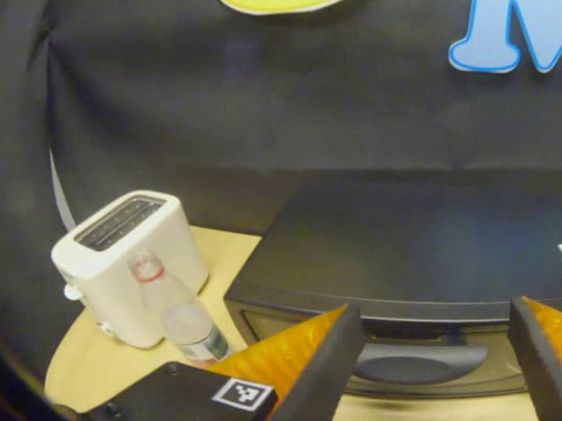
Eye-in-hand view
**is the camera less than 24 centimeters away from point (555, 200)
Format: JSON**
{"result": false}

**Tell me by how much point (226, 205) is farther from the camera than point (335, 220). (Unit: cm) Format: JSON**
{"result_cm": 33.9}

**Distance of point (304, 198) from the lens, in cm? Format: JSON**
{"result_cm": 42.2}

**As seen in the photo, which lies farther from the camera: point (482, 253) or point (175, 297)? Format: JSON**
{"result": "point (175, 297)"}

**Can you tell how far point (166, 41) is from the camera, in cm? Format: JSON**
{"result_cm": 54.0}

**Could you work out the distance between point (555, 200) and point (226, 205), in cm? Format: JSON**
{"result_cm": 59.4}

